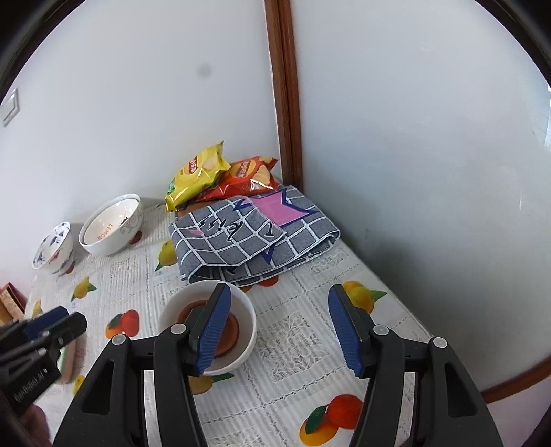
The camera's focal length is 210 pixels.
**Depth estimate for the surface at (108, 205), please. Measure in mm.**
The depth is 437 millimetres.

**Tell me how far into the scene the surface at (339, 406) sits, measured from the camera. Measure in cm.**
It's roughly 17.7 centimetres from the lens.

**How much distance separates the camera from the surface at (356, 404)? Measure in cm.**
17.3 centimetres.

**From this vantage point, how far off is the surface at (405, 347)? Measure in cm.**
Around 6.5 centimetres.

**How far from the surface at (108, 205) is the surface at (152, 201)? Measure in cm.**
That's roughly 13.5 centimetres.

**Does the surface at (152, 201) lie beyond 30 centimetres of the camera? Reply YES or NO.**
YES.

